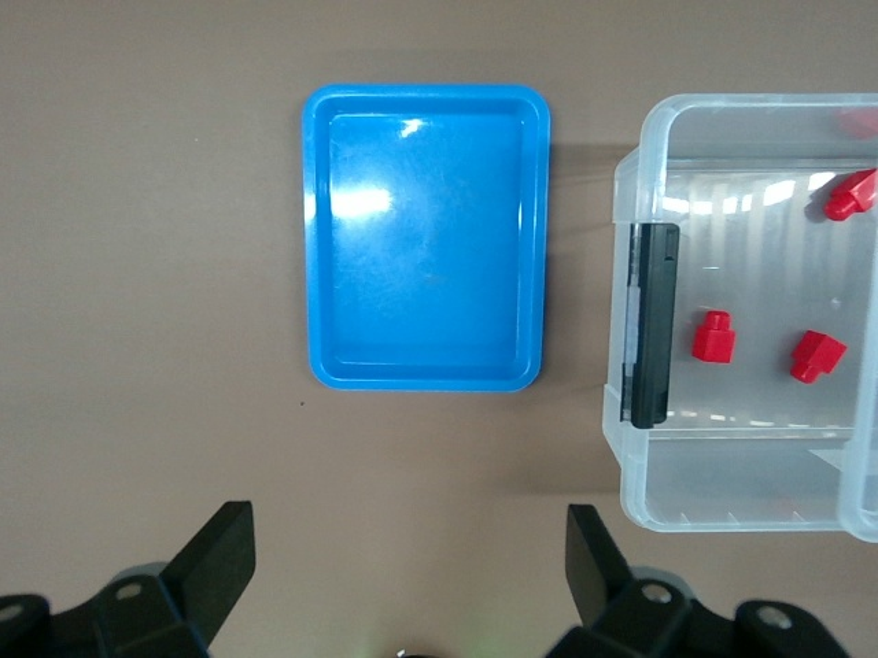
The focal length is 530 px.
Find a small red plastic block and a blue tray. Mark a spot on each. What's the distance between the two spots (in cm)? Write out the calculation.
Small red plastic block: pixel (818, 352), depth ≈ 59.8 cm
Blue tray: pixel (428, 174), depth ≈ 59.6 cm
Offset in the image plane ≈ 48.5 cm
Depth offset = 59.8 − 59.6 = 0.2 cm
Total distance = √(offset in the image plane² + depth offset²) = √(48.5² + 0.2²) = 48.5 cm
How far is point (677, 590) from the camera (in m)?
0.106
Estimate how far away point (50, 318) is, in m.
0.627
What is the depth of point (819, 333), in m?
0.604
